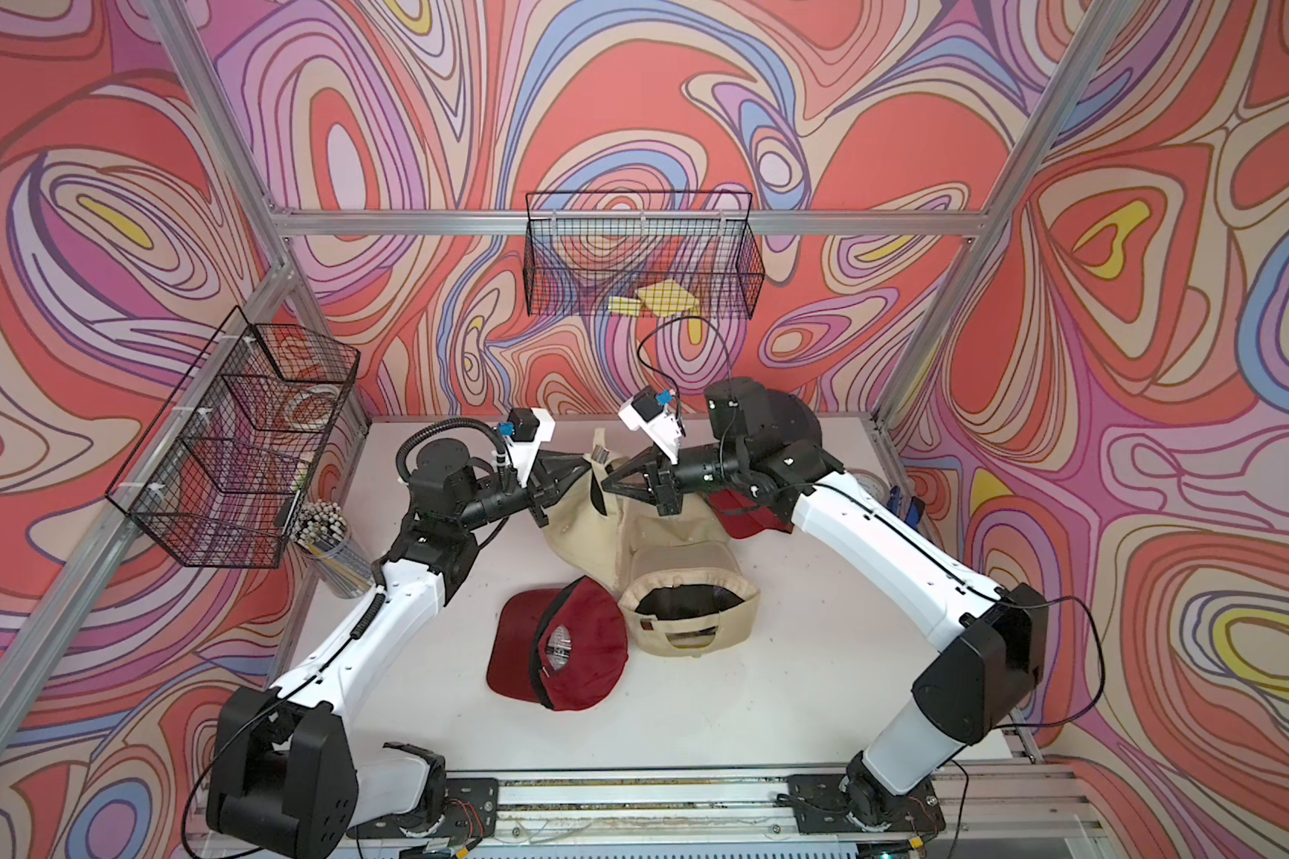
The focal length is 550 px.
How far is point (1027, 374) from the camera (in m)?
0.843
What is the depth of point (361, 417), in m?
1.228
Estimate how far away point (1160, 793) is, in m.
0.658
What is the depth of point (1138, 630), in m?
0.674
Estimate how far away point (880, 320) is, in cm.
108.2
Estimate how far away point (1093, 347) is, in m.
0.738
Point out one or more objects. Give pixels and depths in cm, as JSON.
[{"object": "dark red cap front", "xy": [566, 648], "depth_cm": 89.0}, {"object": "grey Colorado cap", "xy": [767, 416], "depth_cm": 60.3}, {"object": "beige cap upside down", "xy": [678, 600], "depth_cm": 89.2}]
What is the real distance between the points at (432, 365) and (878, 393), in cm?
98.7
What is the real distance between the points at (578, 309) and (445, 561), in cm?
65.2
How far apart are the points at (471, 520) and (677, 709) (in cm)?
45.6
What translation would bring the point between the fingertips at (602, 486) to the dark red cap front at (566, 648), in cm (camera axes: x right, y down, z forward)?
-5.8, 27.0, 17.8
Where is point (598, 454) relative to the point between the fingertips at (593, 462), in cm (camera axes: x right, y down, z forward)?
0.7, -1.1, -1.4
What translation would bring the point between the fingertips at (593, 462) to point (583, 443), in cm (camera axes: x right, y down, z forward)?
-1.2, -2.4, -1.9
